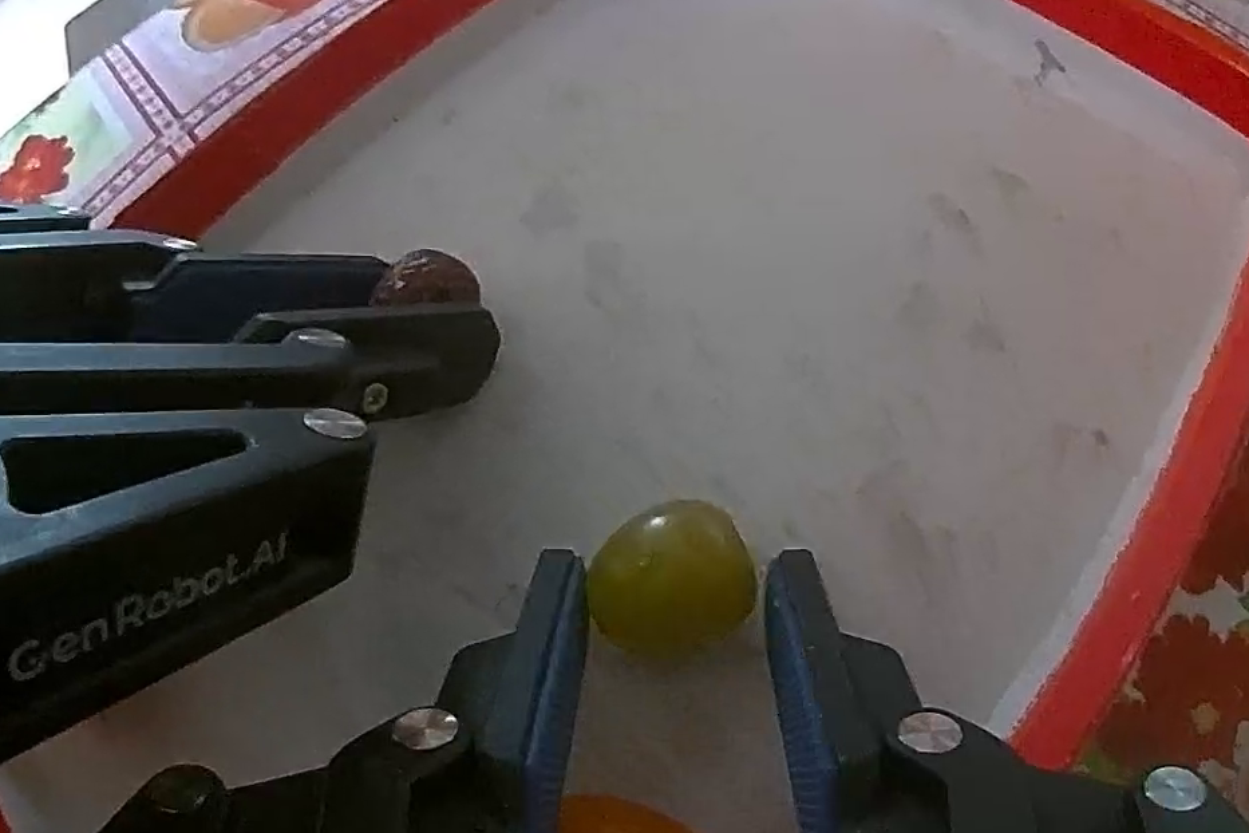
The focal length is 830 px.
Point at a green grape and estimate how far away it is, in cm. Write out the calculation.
Pixel: (674, 576)
Edges: (634, 518), (706, 651)
Apparent size = √((706 - 634)² + (651 - 518)²) = 151 px
Real size ≈ 2.2 cm
Distance = focal length · real size / apparent size = 830 · 2.2 / 151 = 12.1 cm
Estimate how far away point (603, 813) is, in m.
0.092
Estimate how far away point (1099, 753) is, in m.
0.110
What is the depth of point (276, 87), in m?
0.172
